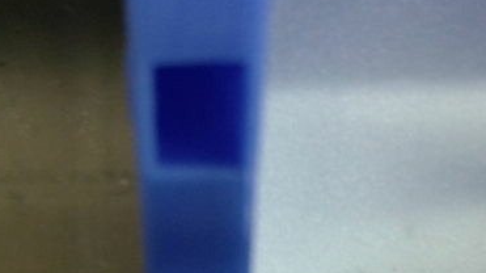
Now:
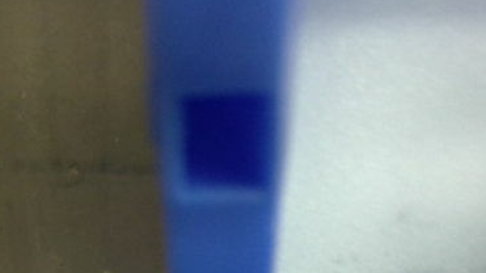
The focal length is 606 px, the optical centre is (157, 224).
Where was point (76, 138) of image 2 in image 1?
[128, 151]
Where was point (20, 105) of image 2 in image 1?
[81, 122]
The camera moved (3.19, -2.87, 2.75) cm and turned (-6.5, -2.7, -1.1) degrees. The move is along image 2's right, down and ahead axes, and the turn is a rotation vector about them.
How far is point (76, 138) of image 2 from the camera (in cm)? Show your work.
In image 1: (128, 151)
Lens distortion: small
With the camera's turn undone = (128, 151) rotated by (6.5, 2.7, 1.1) degrees = (158, 80)
Disparity in x = 158 − 76 = 82 px
Pixels from centre = 158 − 157 = 1 px
Depth = (focal length × move right − pixels from centre × move ahead) ÷ disparity = (606 × 3.19 − 1 × 2.75) ÷ 82 = (1933.14 − 2.75) ÷ 82 = 1930.39 ÷ 82 = 23.5 cm
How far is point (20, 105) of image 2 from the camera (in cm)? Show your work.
In image 1: (81, 122)
Lens distortion: small
With the camera's turn undone = (81, 122) rotated by (6.5, 2.7, 1.1) degrees = (111, 49)
Disparity in x = 111 − 20 = 91 px
Pixels from centre = 111 − 157 = -46 px
Depth = (focal length × move right − pixels from centre × move ahead) ÷ disparity = (606 × 3.19 − (-46) × 2.75) ÷ 91 = (1933.14 − (-126.5)) ÷ 91 = 2059.64 ÷ 91 = 22.6 cm
